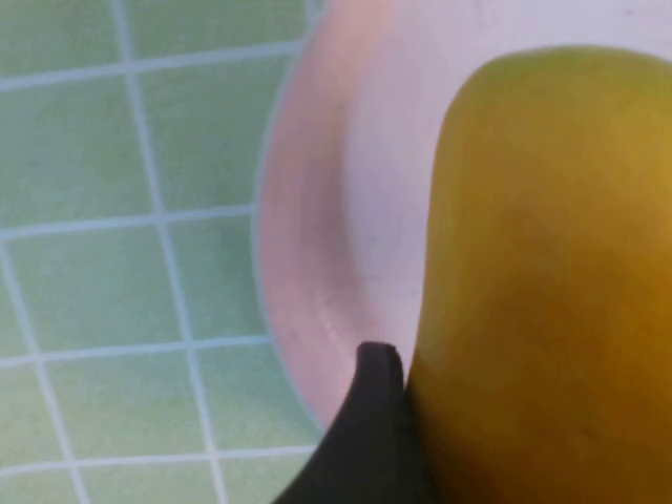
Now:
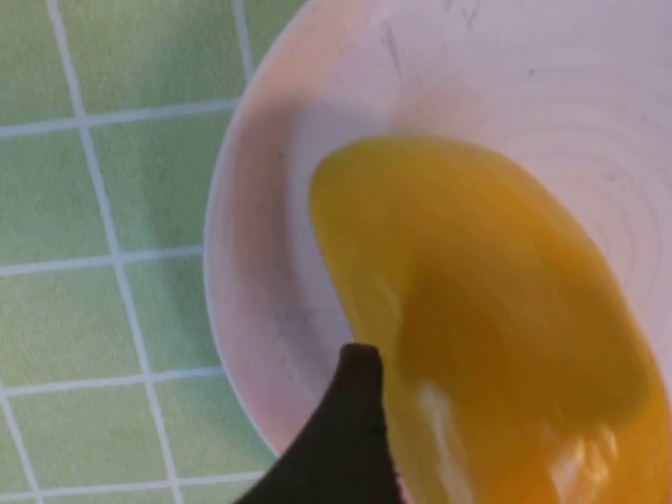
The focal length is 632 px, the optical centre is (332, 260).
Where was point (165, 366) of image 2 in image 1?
[207, 333]
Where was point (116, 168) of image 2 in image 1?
[162, 119]
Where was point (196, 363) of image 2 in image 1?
[240, 331]
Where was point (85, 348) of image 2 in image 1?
[125, 311]
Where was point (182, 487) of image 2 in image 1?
[220, 461]
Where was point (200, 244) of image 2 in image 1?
[249, 202]
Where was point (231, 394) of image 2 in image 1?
[275, 365]
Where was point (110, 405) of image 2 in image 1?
[149, 372]
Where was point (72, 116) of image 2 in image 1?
[119, 61]
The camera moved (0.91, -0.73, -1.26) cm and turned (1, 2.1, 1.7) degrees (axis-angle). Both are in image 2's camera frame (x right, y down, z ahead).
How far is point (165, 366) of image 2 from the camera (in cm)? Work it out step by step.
In image 1: (207, 333)
Lens distortion: small
Without the rotation = (207, 333) rotated by (-1, -2.1, -1.7) degrees = (185, 349)
Disparity in x = 185 - 165 = 20 px
Pixels from centre = 185 - 332 = -147 px
Depth = (focal length * move right - pixels from centre * move ahead) / disparity = (632 * 0.91 - (-147) * (-1.26)) / 20 = (575.12 - 185.22) / 20 = 389.9 / 20 = 19.5 cm
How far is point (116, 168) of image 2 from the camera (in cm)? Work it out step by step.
In image 1: (162, 119)
Lens distortion: small
Without the rotation = (162, 119) rotated by (-1, -2.1, -1.7) degrees = (134, 135)
Disparity in y = 135 - 168 = -33 px
Pixels from centre = 135 - 260 = -125 px
Depth = (focal length * move down - pixels from centre * move ahead) / disparity = (632 * (-0.73) - (-125) * (-1.26)) / (-33) = (-461.36 - 157.5) / (-33) = -618.86 / (-33) = 18.8 cm
